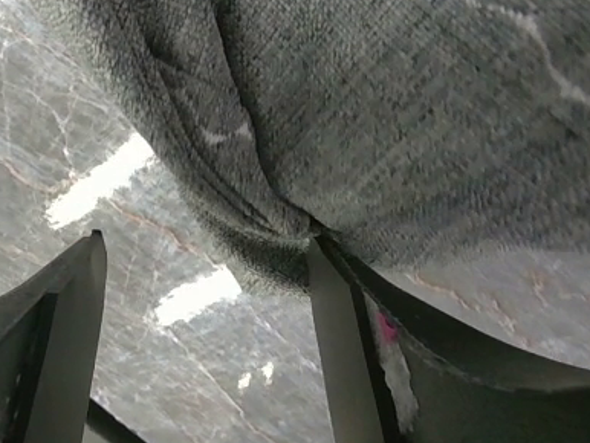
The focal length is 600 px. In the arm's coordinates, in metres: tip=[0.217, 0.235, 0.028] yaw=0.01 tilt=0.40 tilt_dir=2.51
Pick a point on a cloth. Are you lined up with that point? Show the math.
Cloth: at (398, 28)
Spot straight below the gripper: (208, 246)
Offset right in the picture: about 0.037 m
Offset up in the picture: about 0.064 m
Picture right, in the arm's axes = (cos(yaw), sin(yaw)) = (cos(0.01), sin(0.01)) = (1.000, 0.010)
Picture up, in the arm's axes = (-sin(yaw), cos(yaw)) = (-0.010, 1.000)
Move = offset right * picture right + offset up * picture up = 0.037 * (1.000, 0.010) + 0.064 * (-0.010, 1.000) = (0.036, 0.064) m
Target = tip + move = (0.217, 0.235) + (0.036, 0.064) = (0.253, 0.299) m
Distance to move = sqrt(0.036^2 + 0.064^2) = 0.073 m
Lined up (within 0.02 m)? 0.073 >= 0.02, so no
